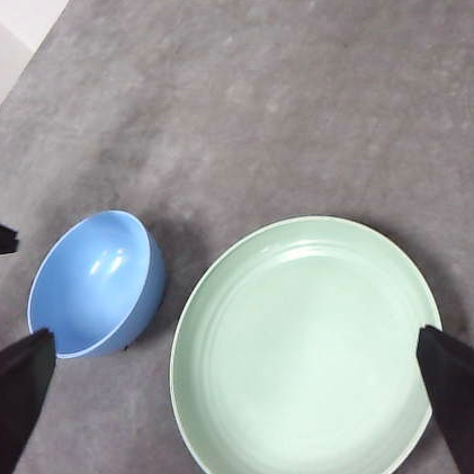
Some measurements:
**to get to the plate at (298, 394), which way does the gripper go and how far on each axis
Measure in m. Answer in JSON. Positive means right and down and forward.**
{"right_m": 0.043, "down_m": 0.166, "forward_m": 0.180}

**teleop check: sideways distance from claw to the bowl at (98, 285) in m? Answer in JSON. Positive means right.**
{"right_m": -0.136}

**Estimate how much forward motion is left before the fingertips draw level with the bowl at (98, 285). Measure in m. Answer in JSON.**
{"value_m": 0.339}

